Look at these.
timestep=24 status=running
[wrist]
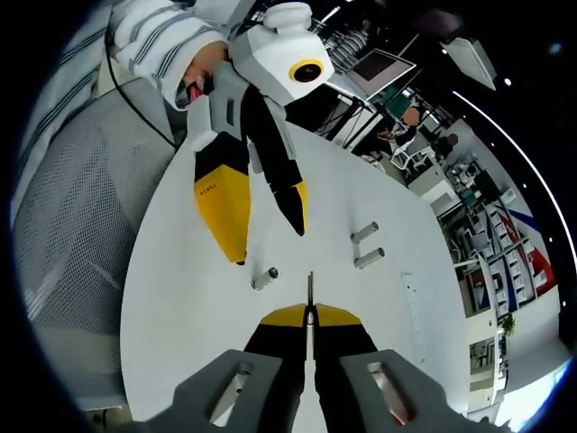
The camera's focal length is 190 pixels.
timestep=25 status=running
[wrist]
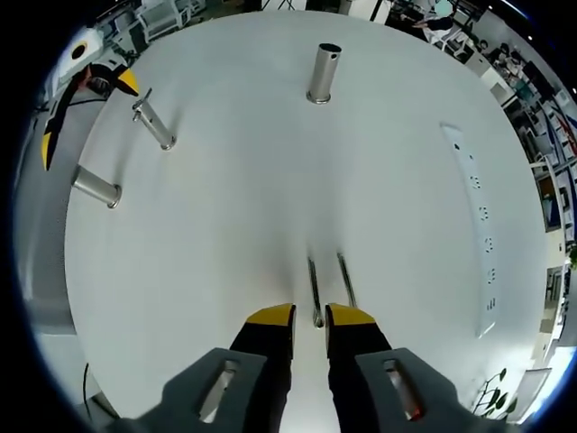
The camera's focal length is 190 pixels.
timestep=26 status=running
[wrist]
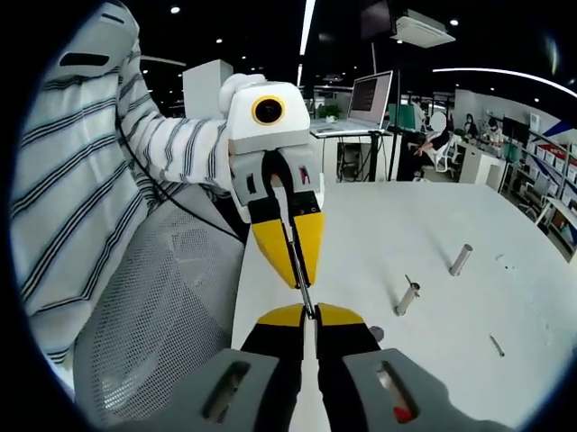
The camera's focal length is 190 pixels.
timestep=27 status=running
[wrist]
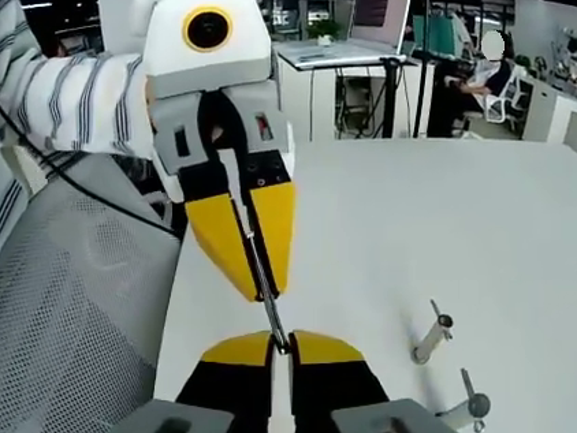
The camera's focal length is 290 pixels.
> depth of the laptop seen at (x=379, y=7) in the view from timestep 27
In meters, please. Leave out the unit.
0.60
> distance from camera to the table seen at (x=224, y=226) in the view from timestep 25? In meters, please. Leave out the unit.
0.13
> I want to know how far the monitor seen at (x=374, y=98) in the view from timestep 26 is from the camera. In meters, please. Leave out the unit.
0.61
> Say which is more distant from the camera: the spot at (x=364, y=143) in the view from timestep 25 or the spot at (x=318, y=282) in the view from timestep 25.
spot at (x=364, y=143) in the view from timestep 25
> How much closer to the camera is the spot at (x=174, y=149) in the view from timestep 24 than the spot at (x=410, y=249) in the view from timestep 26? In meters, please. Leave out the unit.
0.05
